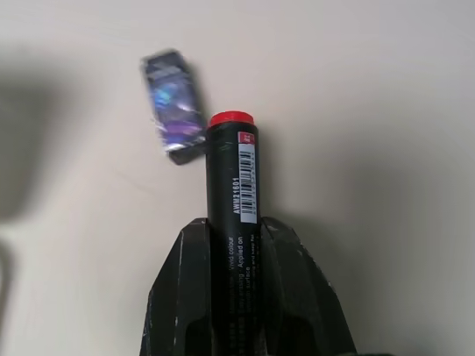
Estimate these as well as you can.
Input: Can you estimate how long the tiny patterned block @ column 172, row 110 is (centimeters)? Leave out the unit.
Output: 4.6
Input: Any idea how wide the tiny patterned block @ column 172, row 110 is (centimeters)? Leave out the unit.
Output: 1.9
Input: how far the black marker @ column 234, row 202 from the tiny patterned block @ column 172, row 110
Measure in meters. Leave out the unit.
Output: 0.047
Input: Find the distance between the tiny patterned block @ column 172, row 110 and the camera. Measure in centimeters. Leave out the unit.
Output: 13.5
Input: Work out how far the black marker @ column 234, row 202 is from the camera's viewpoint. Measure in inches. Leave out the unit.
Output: 4.5
